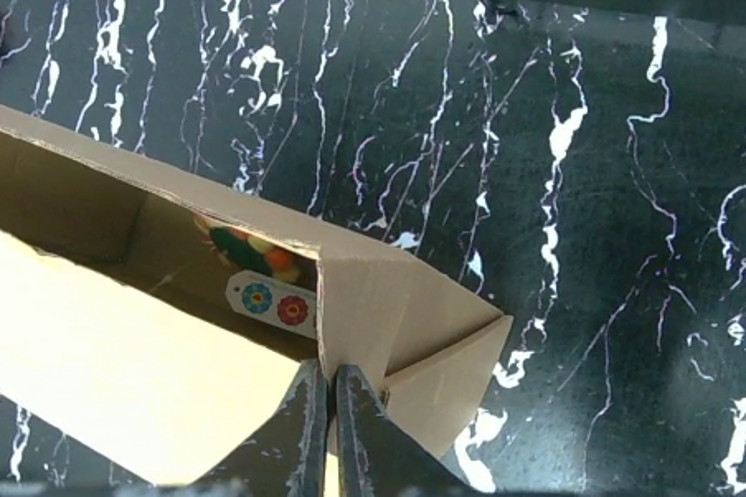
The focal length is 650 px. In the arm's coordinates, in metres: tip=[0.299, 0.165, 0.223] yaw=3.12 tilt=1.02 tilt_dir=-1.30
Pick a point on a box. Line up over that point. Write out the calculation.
Box: at (40, 253)
Spot straight below the gripper: (404, 369)
Offset right in the image ~ -0.116 m
Offset up in the image ~ 0.039 m
Image right, in the arm's axes = (cos(yaw), sin(yaw)) = (cos(3.12), sin(3.12)) = (-1.000, 0.022)
Image up, in the arm's axes = (-sin(yaw), cos(yaw)) = (-0.022, -1.000)
Move = offset right * image right + offset up * image up = -0.116 * (-1.000, 0.022) + 0.039 * (-0.022, -1.000) = (0.115, -0.042) m
Target = tip + move = (0.299, 0.165) + (0.115, -0.042) = (0.414, 0.123) m
Length of the move = sqrt(0.115**2 + (-0.042)**2) = 0.122 m
Lined up before moving (within 0.02 m)? 0.122 >= 0.02, so no
